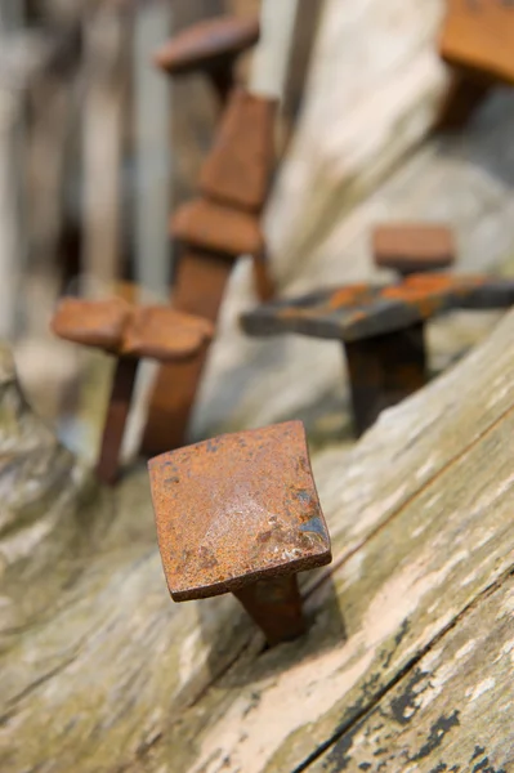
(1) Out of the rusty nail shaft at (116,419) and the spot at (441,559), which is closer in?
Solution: the spot at (441,559)
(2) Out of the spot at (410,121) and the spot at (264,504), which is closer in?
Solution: the spot at (264,504)
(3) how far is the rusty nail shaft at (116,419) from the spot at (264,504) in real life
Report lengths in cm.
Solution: 6.6cm
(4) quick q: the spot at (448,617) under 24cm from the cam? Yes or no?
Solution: yes
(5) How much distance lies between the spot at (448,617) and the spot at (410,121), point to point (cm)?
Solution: 16.0cm
